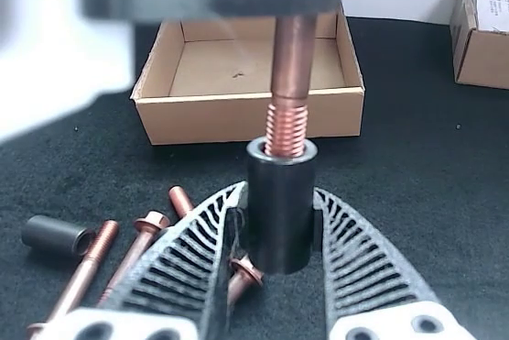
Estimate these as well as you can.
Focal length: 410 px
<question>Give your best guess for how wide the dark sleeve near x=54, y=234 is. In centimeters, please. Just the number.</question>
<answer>2.0</answer>
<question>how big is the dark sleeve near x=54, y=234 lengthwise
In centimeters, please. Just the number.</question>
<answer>3.8</answer>
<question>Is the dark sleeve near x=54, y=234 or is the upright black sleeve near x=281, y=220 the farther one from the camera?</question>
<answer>dark sleeve</answer>
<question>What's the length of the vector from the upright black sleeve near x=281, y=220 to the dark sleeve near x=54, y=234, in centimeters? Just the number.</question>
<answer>17.8</answer>
